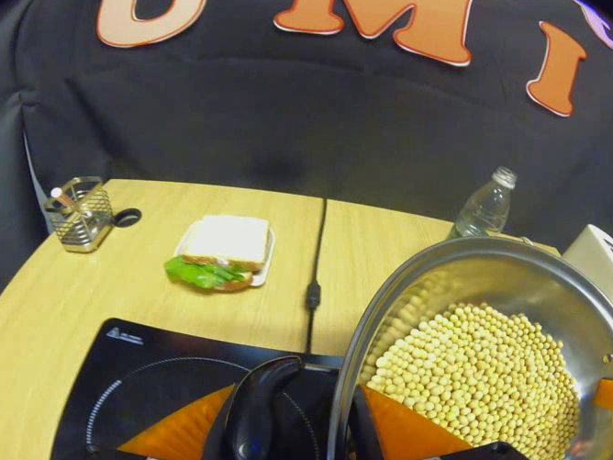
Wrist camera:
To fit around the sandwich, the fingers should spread 0.115 meters.
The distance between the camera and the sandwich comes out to 0.364 meters.
